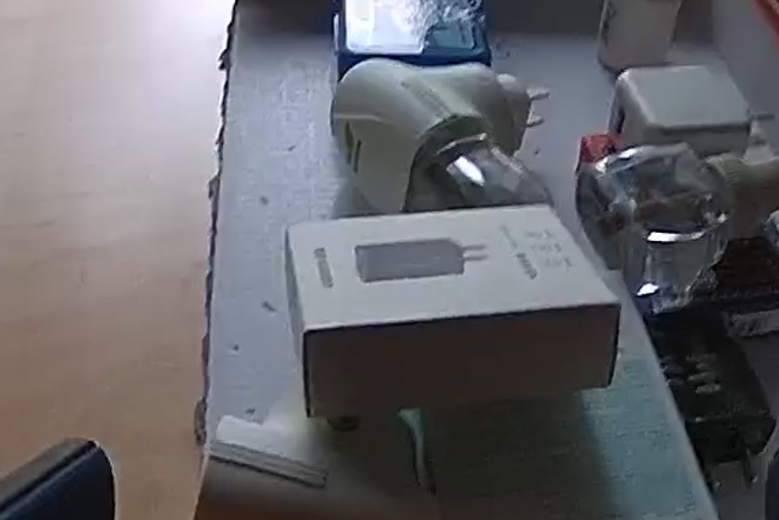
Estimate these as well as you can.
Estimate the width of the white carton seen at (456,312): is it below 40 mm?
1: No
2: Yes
1
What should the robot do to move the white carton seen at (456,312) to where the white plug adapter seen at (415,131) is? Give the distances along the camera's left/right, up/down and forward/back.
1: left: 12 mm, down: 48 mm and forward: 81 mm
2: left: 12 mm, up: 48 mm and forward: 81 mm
2
